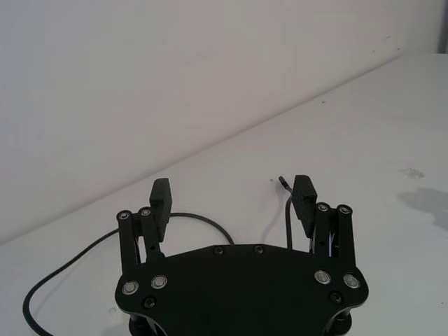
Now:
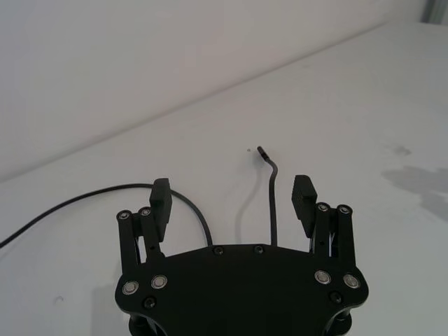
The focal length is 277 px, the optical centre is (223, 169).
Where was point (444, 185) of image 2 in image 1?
out of view
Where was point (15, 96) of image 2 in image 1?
[78, 144]
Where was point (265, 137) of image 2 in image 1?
[286, 168]
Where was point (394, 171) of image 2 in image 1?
[407, 193]
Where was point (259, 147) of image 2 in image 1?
[280, 177]
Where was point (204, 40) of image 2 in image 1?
[228, 88]
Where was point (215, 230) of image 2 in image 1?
hidden
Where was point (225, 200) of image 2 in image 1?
[250, 225]
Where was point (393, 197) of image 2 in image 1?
[406, 216]
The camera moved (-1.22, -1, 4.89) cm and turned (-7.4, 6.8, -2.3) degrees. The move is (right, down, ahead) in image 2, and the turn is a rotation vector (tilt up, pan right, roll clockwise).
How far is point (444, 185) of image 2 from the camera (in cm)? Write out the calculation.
Match in image 1: out of view, so can't triangulate
Estimated depth ~ 29.7 cm
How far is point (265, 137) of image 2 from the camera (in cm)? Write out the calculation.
Match in image 1: (286, 168)
Lens distortion: small
Corrected for the turn = (286, 168) rotated by (7.4, -6.8, 2.3) degrees = (253, 134)
Parallax in x = 253 - 265 = -12 px
Pixels from centre = 253 - 223 = 30 px
Depth = (focal length * move right - pixels from centre * move ahead) / parallax = (277 * (-1.22) - 30 * 4.89) / (-12) = (-337.94 - 146.7) / (-12) = -484.64 / (-12) = 40.4 cm
